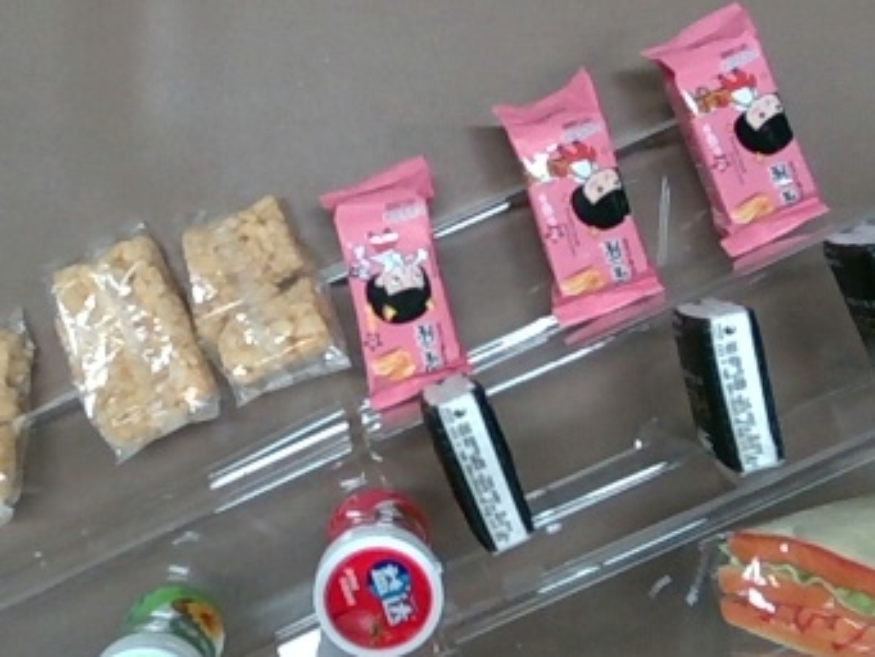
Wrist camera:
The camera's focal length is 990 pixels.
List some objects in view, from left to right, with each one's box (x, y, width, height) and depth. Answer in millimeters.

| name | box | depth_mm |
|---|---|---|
| wrapped oat snack | [49, 231, 172, 228] | 535 |
| wrapped oat snack | [182, 195, 167, 210] | 531 |
| pink snack packet | [321, 157, 149, 254] | 513 |
| pink snack packet | [493, 69, 172, 257] | 512 |
| pink snack packet | [644, 3, 182, 254] | 510 |

